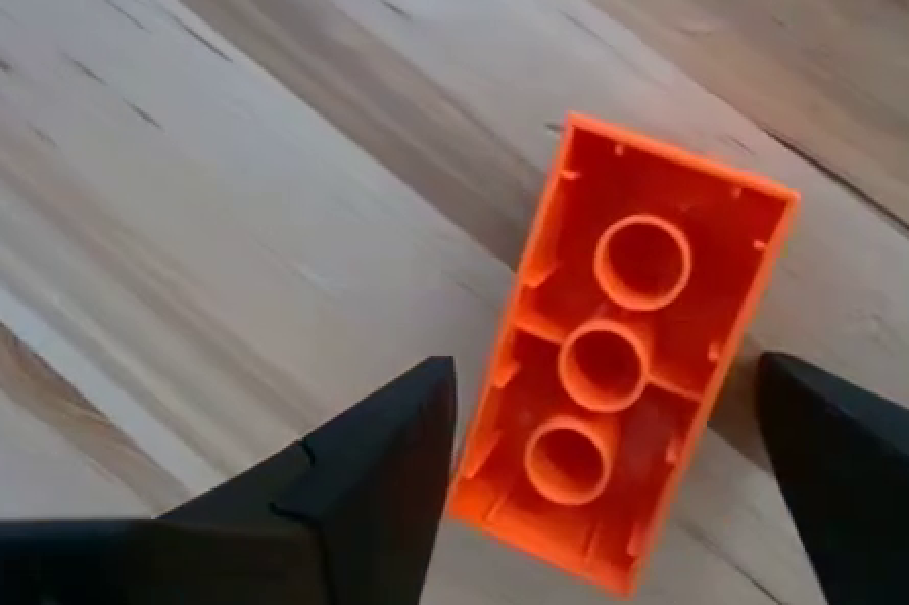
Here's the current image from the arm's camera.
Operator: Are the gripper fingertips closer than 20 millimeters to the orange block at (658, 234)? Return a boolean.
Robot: False
